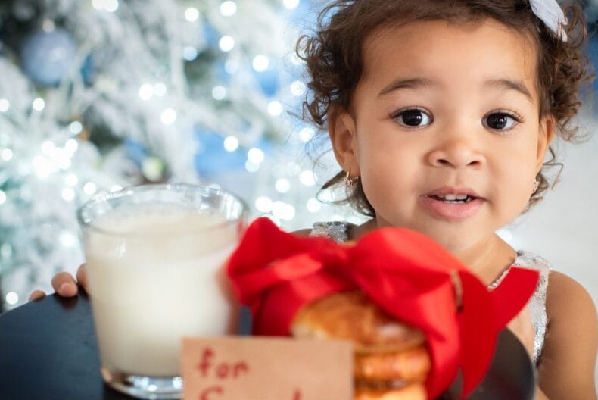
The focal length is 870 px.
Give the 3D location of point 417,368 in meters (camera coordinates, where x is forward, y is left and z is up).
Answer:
(0.65, -0.09, -0.13)

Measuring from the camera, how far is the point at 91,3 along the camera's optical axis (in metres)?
2.36

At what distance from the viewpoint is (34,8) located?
6.99 feet

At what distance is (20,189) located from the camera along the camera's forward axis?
2.12 m

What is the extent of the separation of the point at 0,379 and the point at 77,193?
1521 millimetres

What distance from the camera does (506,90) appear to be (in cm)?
108

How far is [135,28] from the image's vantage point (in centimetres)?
248

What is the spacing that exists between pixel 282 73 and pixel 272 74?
79 centimetres

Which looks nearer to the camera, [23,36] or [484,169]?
[484,169]

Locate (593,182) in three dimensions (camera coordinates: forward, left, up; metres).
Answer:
(3.76, -1.27, 0.07)

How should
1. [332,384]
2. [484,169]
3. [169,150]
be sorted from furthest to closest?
[169,150] → [484,169] → [332,384]

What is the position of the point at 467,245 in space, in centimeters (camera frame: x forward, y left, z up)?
(111, -22, -6)

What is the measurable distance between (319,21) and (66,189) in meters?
0.95

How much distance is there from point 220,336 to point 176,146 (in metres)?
1.96

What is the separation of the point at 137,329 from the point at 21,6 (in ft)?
5.28

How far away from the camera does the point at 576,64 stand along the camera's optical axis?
1366mm

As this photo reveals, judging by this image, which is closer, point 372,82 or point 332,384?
point 332,384

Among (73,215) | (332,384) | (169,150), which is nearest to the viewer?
(332,384)

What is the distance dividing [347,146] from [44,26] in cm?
120

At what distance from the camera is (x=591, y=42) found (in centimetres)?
452

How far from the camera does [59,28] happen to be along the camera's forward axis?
2230 mm

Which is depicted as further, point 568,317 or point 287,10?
point 287,10

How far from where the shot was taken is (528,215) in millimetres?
3384
